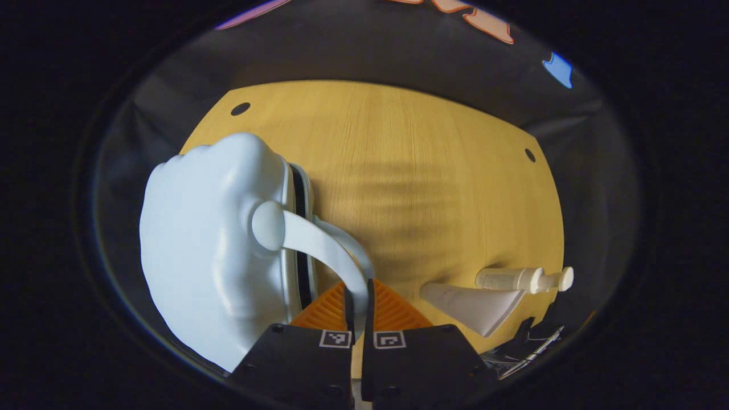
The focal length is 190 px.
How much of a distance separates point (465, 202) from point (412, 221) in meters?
0.111

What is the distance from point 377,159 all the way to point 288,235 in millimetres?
208

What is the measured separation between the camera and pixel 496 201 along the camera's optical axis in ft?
0.943

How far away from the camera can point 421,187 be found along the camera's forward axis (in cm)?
27.8

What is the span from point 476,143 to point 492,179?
3.97 inches

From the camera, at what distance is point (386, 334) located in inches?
2.56

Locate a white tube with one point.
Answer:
(472,302)

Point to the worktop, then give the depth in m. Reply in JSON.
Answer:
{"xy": [433, 171], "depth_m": 0.289}

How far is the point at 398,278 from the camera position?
233mm

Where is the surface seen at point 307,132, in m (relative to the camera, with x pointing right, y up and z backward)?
(-0.103, 0.156, -0.292)

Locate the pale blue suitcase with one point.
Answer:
(199, 256)

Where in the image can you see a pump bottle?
[512, 279]

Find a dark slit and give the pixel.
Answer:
(300, 199)

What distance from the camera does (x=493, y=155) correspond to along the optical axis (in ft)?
1.063

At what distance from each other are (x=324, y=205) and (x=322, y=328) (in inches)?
7.55

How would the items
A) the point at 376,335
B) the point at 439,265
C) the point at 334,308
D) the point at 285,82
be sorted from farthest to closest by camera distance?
the point at 285,82 > the point at 439,265 > the point at 334,308 > the point at 376,335

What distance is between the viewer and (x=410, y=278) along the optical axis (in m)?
0.234

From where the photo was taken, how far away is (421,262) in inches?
9.55

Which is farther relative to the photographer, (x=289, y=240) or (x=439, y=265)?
(x=439, y=265)

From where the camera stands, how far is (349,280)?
123 mm

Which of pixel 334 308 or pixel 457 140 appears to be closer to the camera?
pixel 334 308

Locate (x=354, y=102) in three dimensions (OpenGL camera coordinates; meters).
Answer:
(-0.021, 0.253, -0.325)
